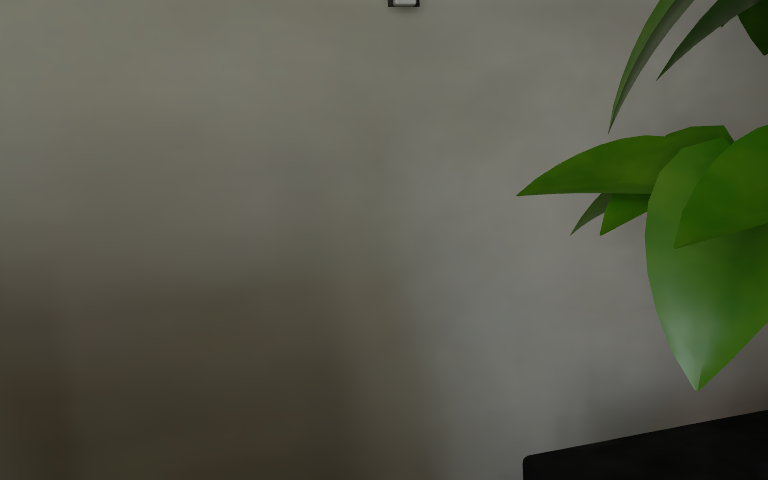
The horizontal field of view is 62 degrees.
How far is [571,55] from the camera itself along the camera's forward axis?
55.7 centimetres

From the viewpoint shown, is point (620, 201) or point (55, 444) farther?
point (55, 444)

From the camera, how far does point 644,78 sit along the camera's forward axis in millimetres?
577

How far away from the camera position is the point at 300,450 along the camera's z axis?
20.88 inches

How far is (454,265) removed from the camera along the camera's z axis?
549 mm

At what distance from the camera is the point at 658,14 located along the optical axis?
353 mm

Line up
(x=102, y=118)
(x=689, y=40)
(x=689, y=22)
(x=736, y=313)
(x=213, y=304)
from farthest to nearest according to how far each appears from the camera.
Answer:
(x=689, y=22) → (x=213, y=304) → (x=102, y=118) → (x=689, y=40) → (x=736, y=313)

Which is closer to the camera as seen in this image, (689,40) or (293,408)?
(689,40)

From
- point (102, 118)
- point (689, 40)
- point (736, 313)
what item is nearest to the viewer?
point (736, 313)

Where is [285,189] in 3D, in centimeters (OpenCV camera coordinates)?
(-7.8, -4.0, 50.6)

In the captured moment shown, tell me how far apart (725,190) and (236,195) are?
1.205 feet

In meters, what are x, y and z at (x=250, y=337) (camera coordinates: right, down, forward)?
(-0.107, 0.078, 0.510)

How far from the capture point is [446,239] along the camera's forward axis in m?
0.544

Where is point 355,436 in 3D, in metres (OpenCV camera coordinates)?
(-0.024, 0.167, 0.541)

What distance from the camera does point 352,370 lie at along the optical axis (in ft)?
1.755

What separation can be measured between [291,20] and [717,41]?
394 mm

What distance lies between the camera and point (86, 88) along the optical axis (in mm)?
462

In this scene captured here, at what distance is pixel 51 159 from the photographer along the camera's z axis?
0.461 meters

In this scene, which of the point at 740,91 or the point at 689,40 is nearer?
the point at 689,40

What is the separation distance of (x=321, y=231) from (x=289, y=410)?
5.89 inches

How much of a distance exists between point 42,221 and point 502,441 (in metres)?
0.421

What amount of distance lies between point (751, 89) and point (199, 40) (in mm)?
504

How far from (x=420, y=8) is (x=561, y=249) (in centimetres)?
24.2
